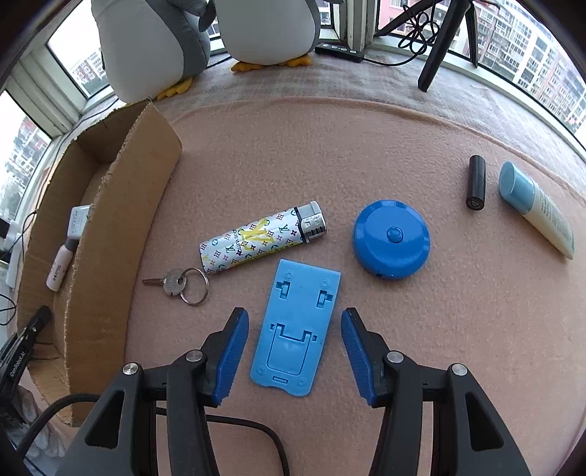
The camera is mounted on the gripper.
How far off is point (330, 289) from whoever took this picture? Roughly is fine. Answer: approximately 5in
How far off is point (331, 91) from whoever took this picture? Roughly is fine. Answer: approximately 7in
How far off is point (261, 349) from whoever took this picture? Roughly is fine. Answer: approximately 5in
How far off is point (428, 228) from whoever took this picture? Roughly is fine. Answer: approximately 5in
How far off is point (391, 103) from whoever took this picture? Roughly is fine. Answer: approximately 7in
